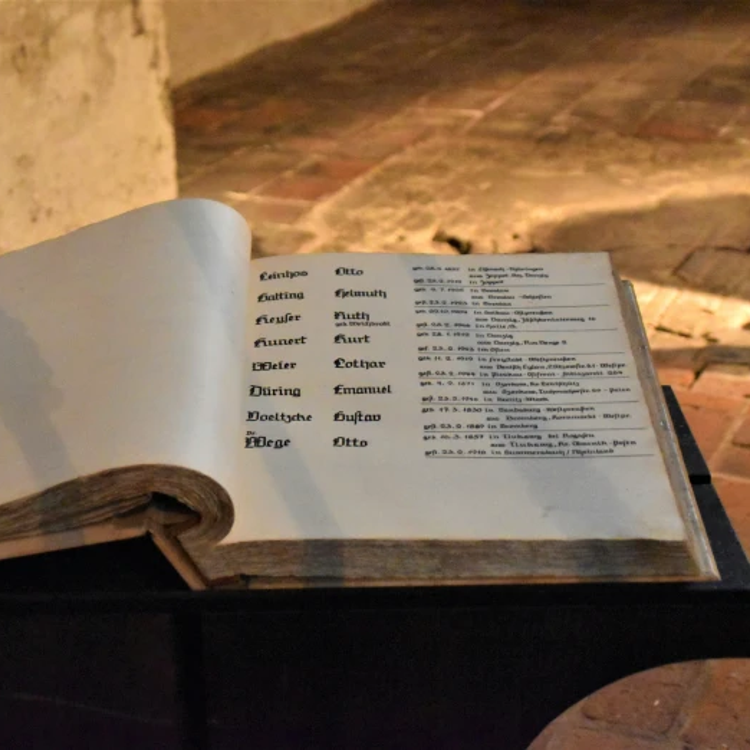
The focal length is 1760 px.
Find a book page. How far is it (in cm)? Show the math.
Pixel: (446, 401)
Edge pixels: (247, 380), (653, 427)
Apparent size = sqrt((653 - 247)**2 + (427 - 380)**2) = 409 px
Actual size ~ 32.4 cm
Distance = focal length * actual size / apparent size = 1760 * 32.4 / 409 = 139.4 cm
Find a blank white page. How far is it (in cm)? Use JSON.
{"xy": [79, 364], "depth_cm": 137.0}
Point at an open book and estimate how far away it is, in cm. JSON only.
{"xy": [223, 423], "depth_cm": 129.2}
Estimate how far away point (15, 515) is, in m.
1.258
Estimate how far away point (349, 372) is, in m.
1.440
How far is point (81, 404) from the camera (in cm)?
131.8
